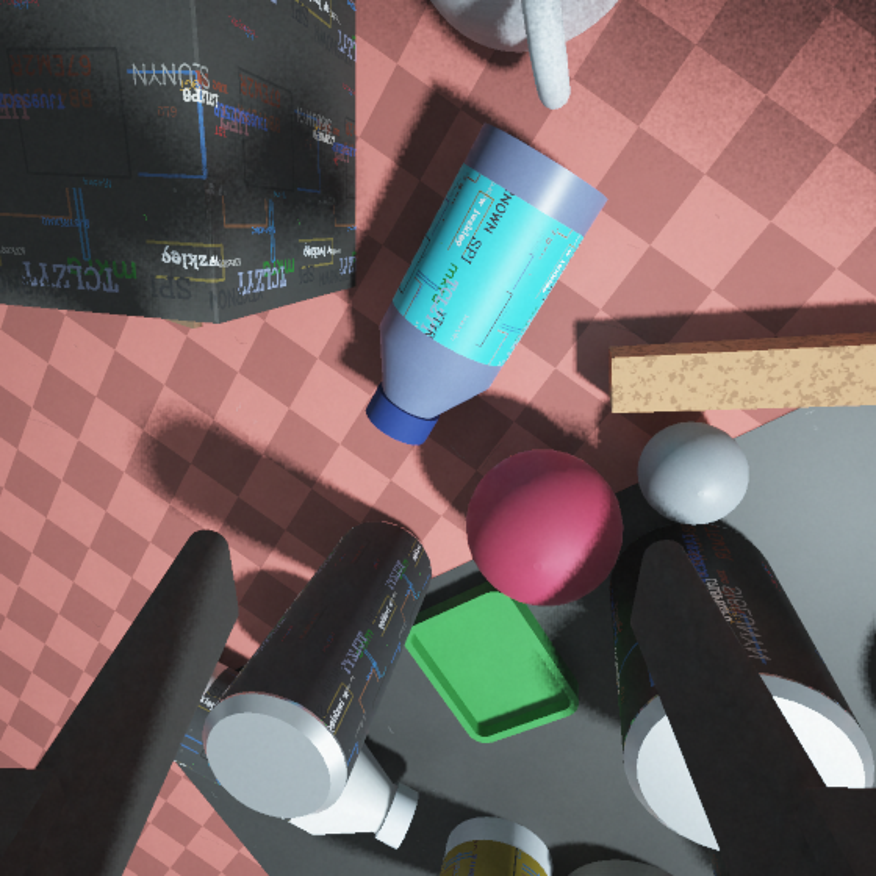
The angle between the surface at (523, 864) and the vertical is 0°.
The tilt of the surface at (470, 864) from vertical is 0°.
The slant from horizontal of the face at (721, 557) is 90°.
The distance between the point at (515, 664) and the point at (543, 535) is 12.6 centimetres.
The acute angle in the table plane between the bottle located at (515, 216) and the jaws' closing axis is 62°.
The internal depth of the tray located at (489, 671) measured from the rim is 0.8 centimetres.
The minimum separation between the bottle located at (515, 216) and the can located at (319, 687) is 5.9 centimetres.
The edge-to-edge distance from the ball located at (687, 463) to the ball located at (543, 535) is 1.1 centimetres.
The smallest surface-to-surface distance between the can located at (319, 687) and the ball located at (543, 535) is 3.6 centimetres.
